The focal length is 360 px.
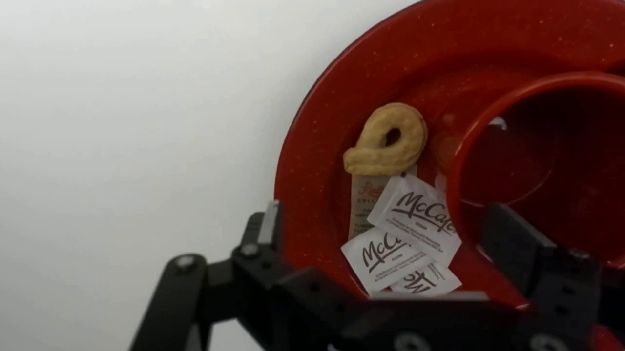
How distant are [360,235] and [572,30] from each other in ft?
0.543

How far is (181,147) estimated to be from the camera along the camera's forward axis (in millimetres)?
260

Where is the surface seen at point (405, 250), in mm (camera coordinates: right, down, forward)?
(60, 49, 234)

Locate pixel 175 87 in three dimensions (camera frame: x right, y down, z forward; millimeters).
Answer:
(-95, -61, 248)

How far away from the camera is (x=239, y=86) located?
0.791 ft

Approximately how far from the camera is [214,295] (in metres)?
0.110

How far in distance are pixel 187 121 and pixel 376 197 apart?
142 mm

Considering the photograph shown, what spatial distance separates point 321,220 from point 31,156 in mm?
233

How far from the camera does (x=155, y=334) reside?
8.2cm

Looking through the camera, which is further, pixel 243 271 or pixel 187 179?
pixel 187 179

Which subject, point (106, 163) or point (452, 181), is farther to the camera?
point (106, 163)

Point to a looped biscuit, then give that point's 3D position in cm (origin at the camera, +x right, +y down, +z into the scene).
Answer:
(383, 158), at (4.4, -1.1, 22.2)

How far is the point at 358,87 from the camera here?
0.222 metres

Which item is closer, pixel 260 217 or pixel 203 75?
pixel 260 217

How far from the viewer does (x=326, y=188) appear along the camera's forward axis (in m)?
0.245

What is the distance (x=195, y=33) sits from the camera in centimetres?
23.5

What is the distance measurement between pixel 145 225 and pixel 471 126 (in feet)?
0.811

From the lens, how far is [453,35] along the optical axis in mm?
205
